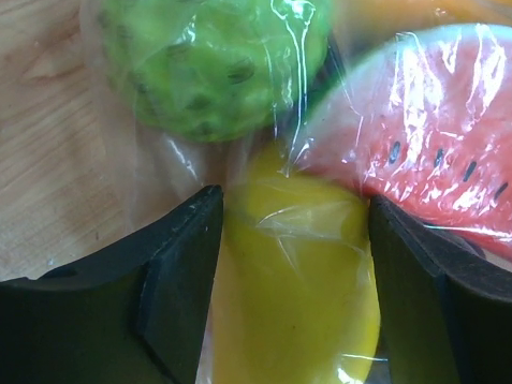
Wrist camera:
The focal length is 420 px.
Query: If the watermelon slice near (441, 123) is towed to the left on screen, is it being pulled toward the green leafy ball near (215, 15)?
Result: yes
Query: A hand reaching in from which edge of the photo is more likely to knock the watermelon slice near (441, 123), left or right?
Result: right
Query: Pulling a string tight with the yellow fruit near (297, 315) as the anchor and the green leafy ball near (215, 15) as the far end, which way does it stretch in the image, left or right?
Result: left
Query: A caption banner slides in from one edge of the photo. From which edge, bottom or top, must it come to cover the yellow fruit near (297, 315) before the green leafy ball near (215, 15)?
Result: bottom
